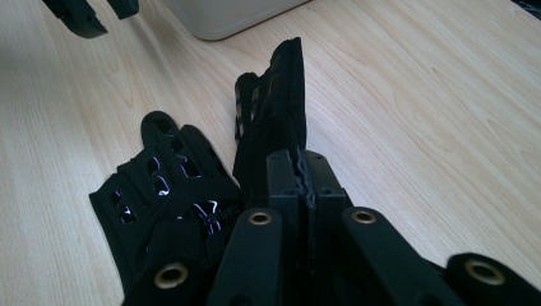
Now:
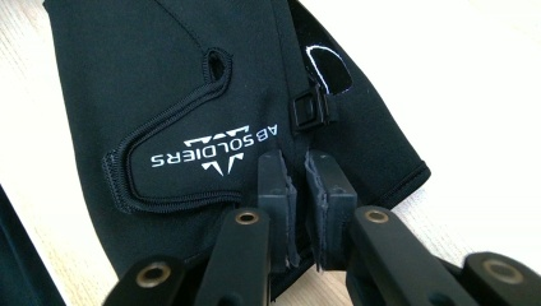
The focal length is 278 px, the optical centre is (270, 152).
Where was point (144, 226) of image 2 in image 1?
out of view
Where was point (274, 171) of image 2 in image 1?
on the gripper
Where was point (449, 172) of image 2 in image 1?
out of view
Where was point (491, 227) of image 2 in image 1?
out of view
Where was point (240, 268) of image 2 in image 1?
on the gripper
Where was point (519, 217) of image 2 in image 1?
out of view
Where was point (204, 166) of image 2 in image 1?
out of view
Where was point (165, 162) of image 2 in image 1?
out of view
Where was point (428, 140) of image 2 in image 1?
out of view
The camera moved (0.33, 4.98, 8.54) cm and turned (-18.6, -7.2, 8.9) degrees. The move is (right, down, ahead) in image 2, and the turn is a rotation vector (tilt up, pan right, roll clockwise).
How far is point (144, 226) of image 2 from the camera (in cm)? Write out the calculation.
In image 1: out of view, so can't triangulate
Depth by eye: about 10.5 cm
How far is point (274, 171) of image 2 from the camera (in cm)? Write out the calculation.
In image 1: it moves with the camera, so can't triangulate
Depth by eye: about 8.7 cm
